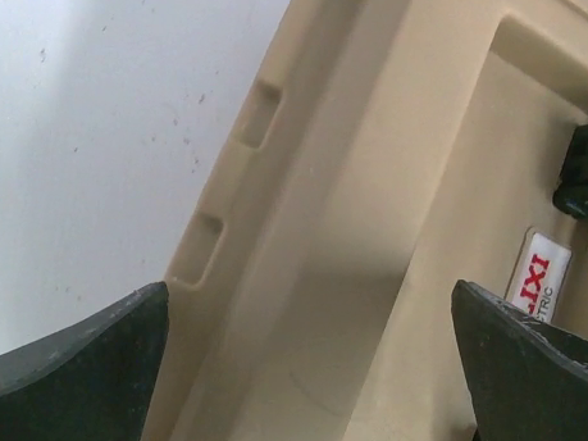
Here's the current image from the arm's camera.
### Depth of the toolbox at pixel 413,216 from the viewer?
Around 14.7 cm

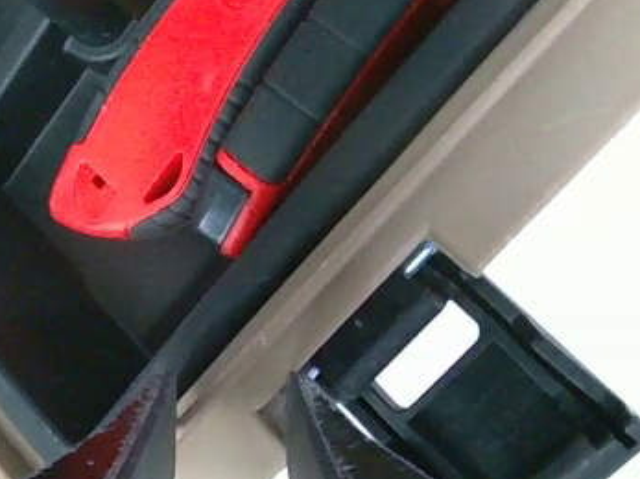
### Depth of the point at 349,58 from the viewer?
Around 15.2 cm

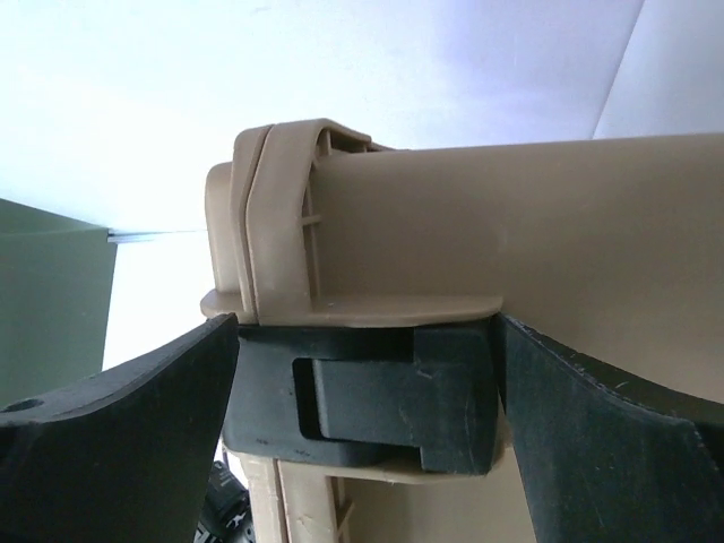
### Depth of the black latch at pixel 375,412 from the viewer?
Around 14.6 cm

